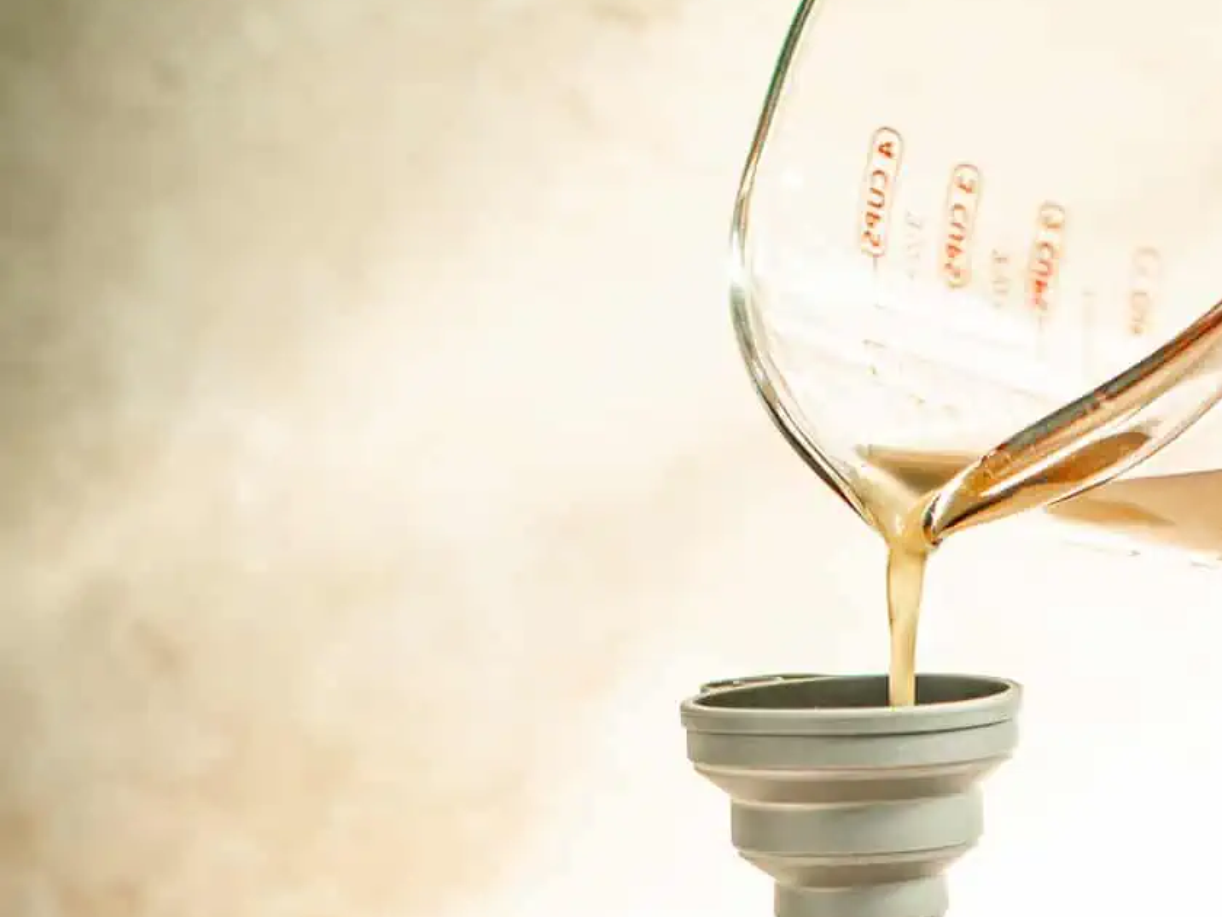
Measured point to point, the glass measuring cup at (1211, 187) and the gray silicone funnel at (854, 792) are 15.1 cm apart.
